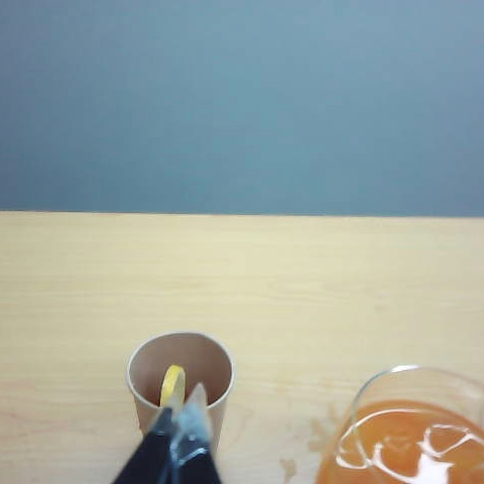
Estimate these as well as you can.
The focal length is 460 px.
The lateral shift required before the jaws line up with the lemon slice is 2.0 cm to the left.
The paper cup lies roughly 25.7 cm from the fingertips.
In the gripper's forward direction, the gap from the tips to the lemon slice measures 12.8 cm.
